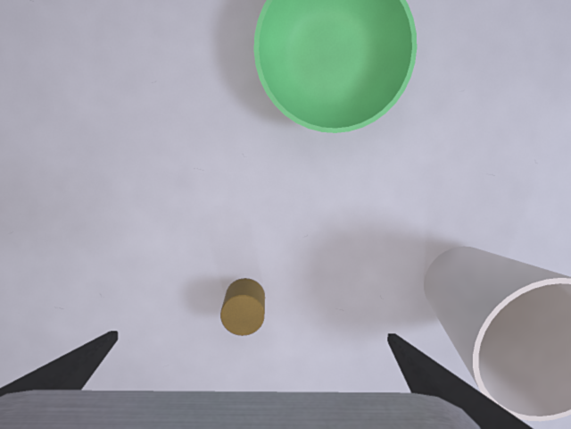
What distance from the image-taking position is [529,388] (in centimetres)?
23.2

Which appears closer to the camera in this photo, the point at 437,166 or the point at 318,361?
the point at 437,166

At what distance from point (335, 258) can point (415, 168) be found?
3.47 inches

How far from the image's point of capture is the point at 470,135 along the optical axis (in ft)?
0.92

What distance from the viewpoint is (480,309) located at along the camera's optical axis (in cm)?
20.9

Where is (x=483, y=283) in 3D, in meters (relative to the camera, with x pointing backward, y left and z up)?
(-0.223, -0.113, -0.040)

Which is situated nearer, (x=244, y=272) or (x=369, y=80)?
(x=369, y=80)

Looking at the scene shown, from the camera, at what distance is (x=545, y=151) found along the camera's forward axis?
11.17 inches

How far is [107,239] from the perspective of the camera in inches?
11.20

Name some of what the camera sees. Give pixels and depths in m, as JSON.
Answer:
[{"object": "bowl", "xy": [335, 59], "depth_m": 0.261}, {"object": "cup", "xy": [516, 335], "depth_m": 0.267}, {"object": "cylinder", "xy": [244, 307], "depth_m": 0.264}]

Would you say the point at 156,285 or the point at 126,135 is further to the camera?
the point at 156,285

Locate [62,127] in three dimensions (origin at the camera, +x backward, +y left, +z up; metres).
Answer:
(-0.267, 0.152, 0.060)

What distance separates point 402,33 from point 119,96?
0.622 feet

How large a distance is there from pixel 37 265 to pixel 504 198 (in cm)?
34.8

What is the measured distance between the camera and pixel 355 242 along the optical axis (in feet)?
0.96

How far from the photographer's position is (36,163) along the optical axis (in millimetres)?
271

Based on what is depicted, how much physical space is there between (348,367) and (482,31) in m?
0.27

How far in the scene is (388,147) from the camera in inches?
10.97
